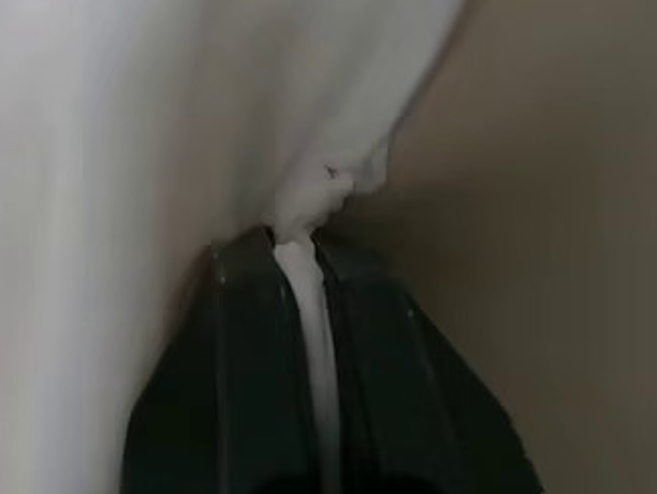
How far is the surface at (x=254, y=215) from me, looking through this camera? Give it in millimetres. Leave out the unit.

88

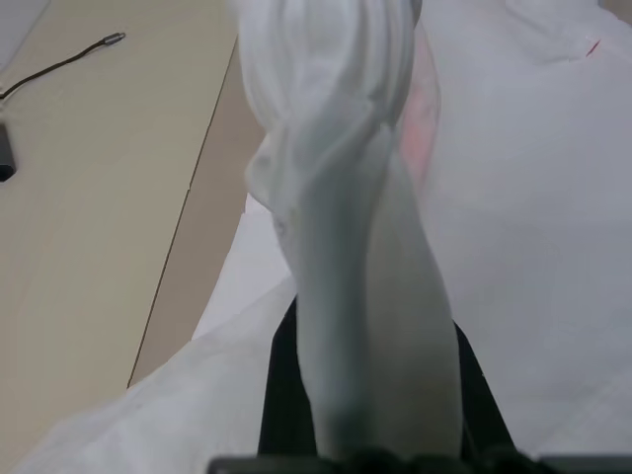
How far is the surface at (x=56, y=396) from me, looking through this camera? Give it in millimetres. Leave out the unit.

274

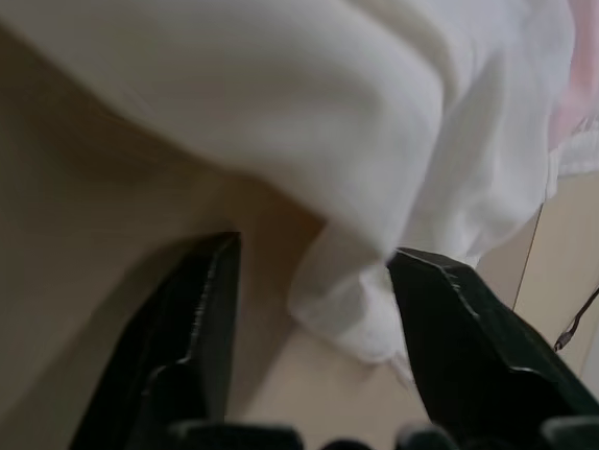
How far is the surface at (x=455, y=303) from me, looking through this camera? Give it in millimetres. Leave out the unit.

72

